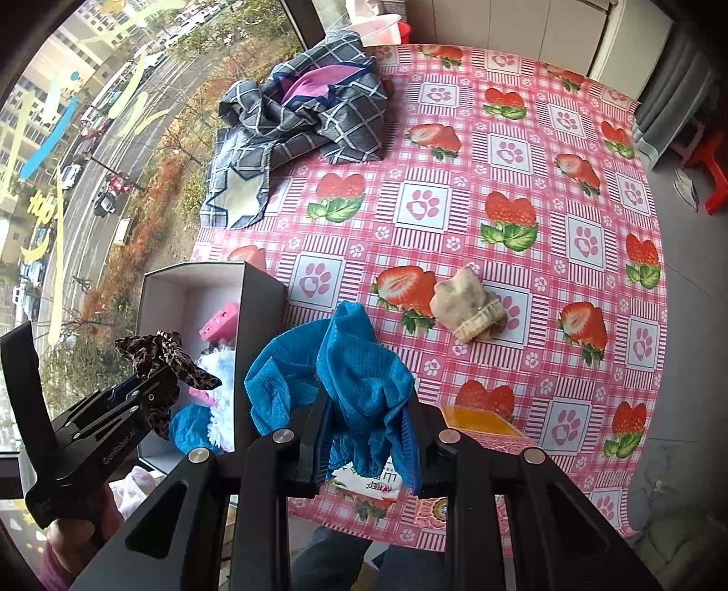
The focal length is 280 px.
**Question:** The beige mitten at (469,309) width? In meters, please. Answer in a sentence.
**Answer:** The beige mitten at (469,309) measures 0.063 meters across.

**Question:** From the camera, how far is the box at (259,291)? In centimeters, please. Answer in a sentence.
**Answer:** Along the camera's viewing axis, the box at (259,291) is 30.9 centimeters out.

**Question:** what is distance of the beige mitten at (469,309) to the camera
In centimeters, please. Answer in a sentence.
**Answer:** The camera sees the beige mitten at (469,309) at a depth of 28.6 centimeters.

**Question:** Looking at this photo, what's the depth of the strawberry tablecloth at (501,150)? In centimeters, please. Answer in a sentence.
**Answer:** In this image, the depth of the strawberry tablecloth at (501,150) is roughly 34.5 centimeters.

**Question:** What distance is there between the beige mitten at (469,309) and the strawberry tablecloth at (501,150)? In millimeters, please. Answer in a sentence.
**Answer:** A string stretched from the beige mitten at (469,309) to the strawberry tablecloth at (501,150) would measure 271 millimeters.

